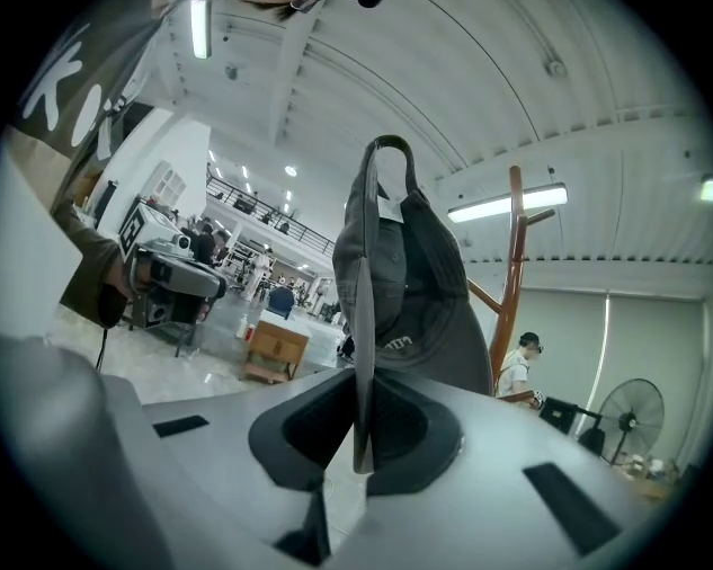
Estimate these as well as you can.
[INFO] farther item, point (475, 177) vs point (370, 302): Point (475, 177).
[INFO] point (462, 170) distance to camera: 1.4m.
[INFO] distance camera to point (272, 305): 2.7m.
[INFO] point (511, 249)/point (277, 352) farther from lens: Point (277, 352).
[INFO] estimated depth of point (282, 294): 2.8m.
